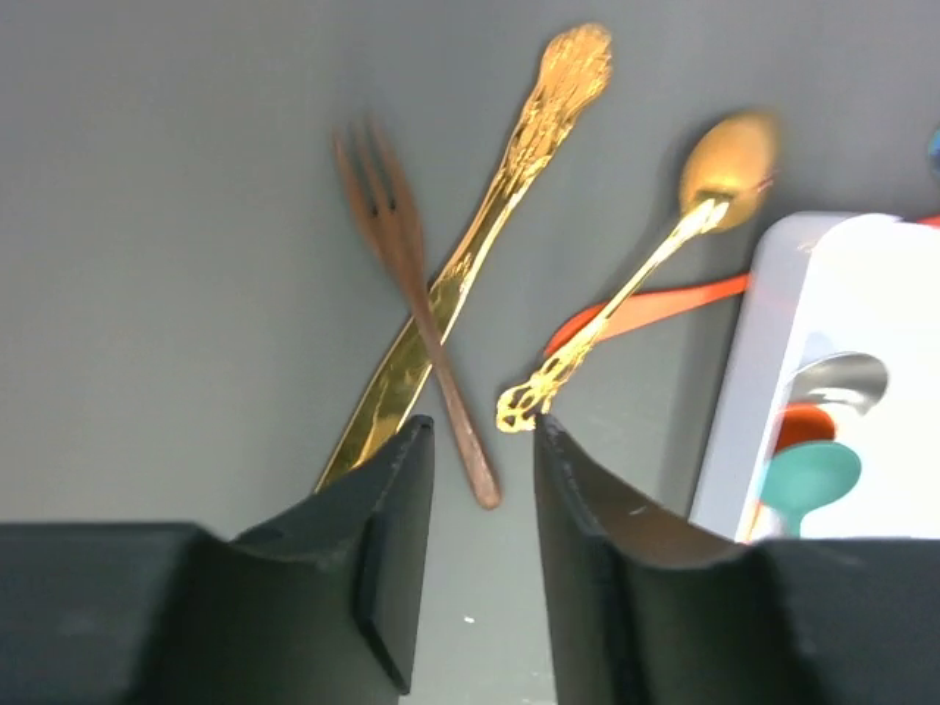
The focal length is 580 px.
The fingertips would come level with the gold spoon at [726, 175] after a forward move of 11.2cm.
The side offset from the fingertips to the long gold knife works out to 3.4cm to the right.
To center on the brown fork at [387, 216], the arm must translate left.
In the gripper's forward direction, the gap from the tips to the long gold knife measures 13.6cm.
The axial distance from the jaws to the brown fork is 10.0cm.
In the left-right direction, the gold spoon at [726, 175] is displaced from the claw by 9.3cm to the right.
